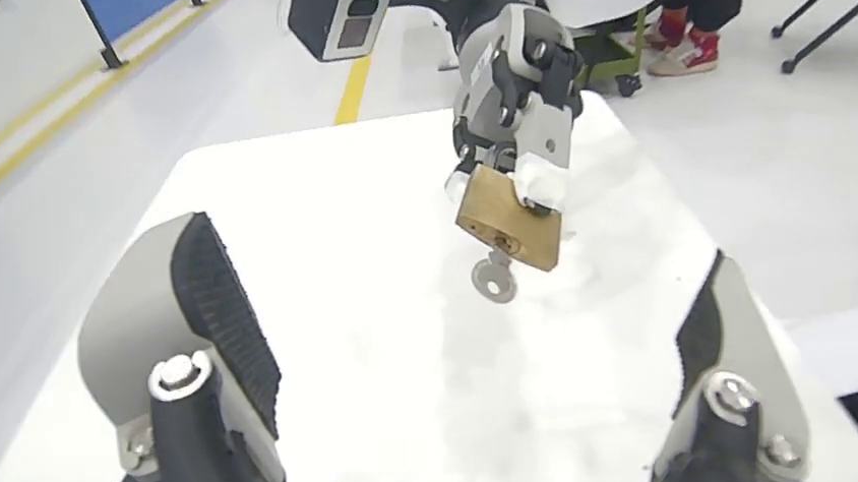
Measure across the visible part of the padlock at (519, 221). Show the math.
True size: about 4.5 cm
Opposite edges: (466, 193), (560, 244)
Size in the image = sqrt((560 - 466)^2 + (244 - 193)^2) = 107 px
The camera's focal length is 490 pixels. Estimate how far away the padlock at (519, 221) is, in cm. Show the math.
Depth = focal length * true size / size in the image = 490 * 4.5 / 107 = 20.6 cm
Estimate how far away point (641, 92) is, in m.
1.966
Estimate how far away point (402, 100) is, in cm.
218.6
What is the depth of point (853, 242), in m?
1.253
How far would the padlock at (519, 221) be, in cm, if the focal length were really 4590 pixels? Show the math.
Depth = focal length * true size / size in the image = 4590 * 4.5 / 107 = 193.0 cm
